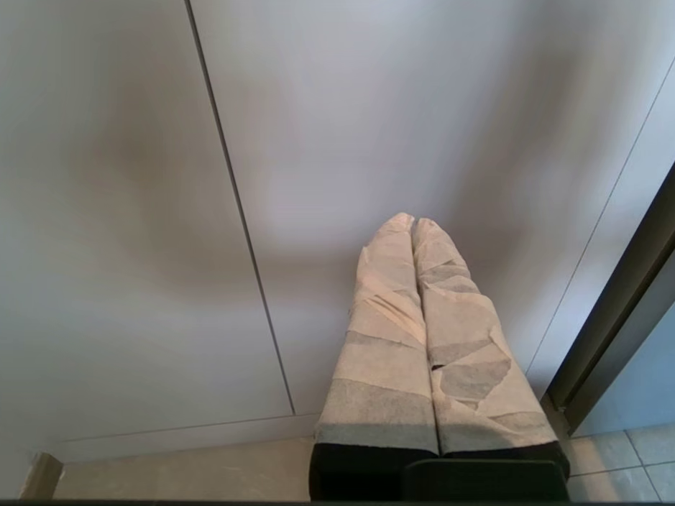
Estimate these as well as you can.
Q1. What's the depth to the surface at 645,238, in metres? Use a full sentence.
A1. The surface at 645,238 appears at a camera distance of 0.680m.

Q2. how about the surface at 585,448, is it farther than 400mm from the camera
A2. Yep.

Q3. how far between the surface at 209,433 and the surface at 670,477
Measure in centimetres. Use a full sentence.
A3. As the crow flies, the surface at 209,433 to the surface at 670,477 is 94.9cm.

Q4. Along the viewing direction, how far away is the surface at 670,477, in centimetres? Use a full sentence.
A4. The distance from the camera to the surface at 670,477 is 93.0cm.

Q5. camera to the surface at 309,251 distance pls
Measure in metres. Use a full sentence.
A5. The camera sees the surface at 309,251 at a depth of 0.599m.

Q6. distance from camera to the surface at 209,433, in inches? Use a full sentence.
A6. Measured from the camera, the surface at 209,433 is 37.2in away.

